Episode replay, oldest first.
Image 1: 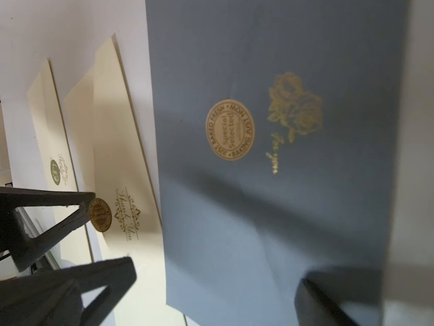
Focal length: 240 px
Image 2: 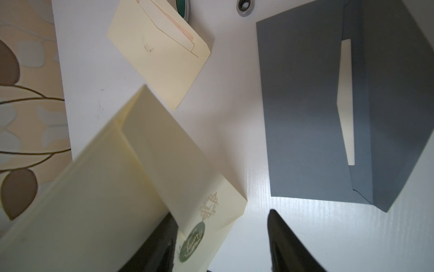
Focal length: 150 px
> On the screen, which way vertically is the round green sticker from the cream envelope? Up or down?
Down.
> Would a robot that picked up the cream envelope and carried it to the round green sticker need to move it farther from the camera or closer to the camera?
Closer.
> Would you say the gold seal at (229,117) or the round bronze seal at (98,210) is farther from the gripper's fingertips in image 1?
The round bronze seal.
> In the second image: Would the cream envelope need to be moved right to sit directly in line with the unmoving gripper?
Yes.
